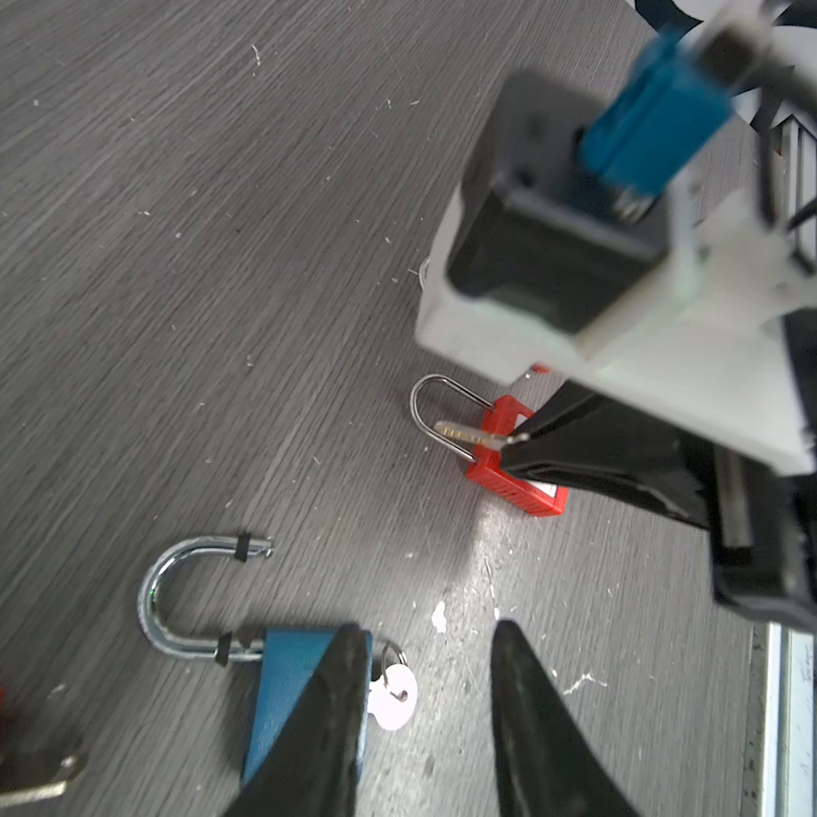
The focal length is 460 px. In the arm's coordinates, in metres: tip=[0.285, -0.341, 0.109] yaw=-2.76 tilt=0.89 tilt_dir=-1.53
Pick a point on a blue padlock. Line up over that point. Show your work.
Blue padlock: at (283, 679)
Where the gripper would land: (327, 618)
Offset right in the image: about -0.016 m
Offset up in the image: about -0.016 m
Image right, in the arm's axes = (cos(yaw), sin(yaw)) = (cos(-2.76), sin(-2.76)) = (-0.928, -0.372)
Image up, in the arm's axes = (-sin(yaw), cos(yaw)) = (0.372, -0.928)
Move = offset right * image right + offset up * image up = -0.016 * (-0.928, -0.372) + (-0.016) * (0.372, -0.928) = (0.009, 0.021) m
Target = tip + move = (0.285, -0.341) + (0.009, 0.021) = (0.294, -0.320) m
Length of the move = sqrt(0.009^2 + 0.021^2) = 0.023 m
Lined up before the move (within 0.02 m)? 0.023 >= 0.02, so no
